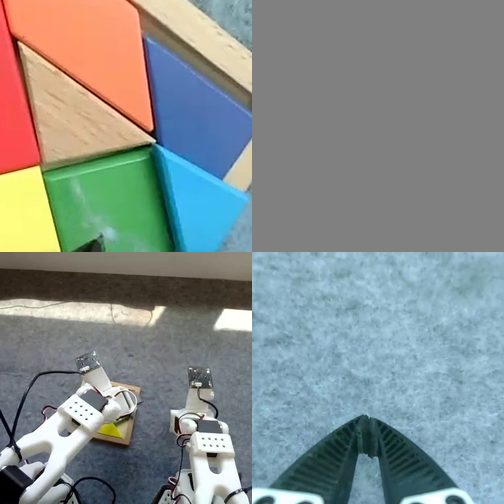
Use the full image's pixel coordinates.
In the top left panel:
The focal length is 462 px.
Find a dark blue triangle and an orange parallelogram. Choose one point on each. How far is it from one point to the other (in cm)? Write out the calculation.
Dark blue triangle: at (198, 114), depth ≈ 14.2 cm
Orange parallelogram: at (71, 23), depth ≈ 12.5 cm
Offset in the image plane ≈ 4.3 cm
Depth offset = 14.2 - 12.5 = 1.7 cm
Total distance = sqrt(offset in the image plane^2 + depth offset^2) = sqrt(4.3^2 + 1.7^2) = 4.6 cm
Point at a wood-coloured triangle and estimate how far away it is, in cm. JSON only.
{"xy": [75, 119], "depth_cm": 13.2}
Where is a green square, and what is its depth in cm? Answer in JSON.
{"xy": [112, 206], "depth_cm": 14.3}
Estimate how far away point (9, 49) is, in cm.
12.3
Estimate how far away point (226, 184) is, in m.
0.150
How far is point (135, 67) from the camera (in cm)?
13.3
